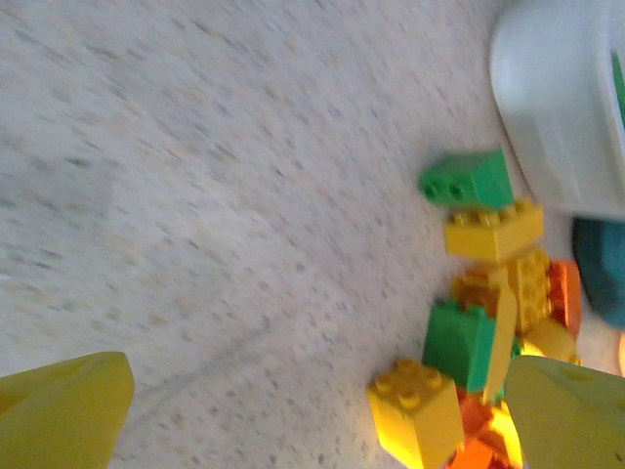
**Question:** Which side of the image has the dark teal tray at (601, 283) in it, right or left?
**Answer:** right

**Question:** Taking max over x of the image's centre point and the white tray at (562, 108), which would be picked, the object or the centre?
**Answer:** the object

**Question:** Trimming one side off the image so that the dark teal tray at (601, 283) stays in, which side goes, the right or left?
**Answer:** left

